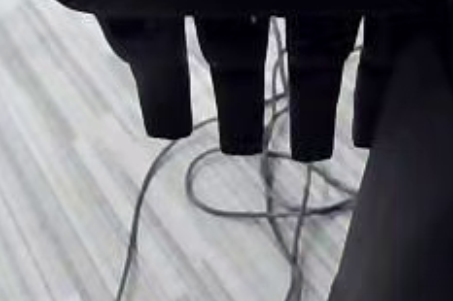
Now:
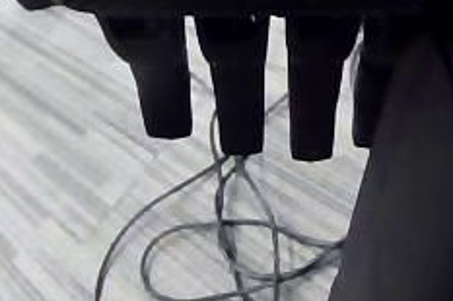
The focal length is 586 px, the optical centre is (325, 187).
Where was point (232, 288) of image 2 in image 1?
[262, 210]
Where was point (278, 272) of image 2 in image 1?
[306, 206]
